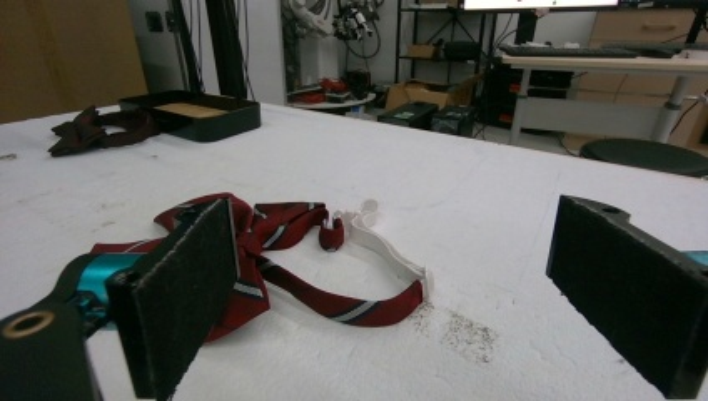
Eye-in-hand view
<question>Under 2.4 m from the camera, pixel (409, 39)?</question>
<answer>no</answer>
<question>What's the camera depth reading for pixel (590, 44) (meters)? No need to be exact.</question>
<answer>2.02 m</answer>
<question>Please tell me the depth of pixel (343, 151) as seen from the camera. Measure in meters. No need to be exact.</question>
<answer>0.40 m</answer>
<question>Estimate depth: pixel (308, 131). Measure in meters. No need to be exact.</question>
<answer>0.47 m</answer>
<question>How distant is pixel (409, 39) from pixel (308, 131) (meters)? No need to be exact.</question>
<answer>3.13 m</answer>
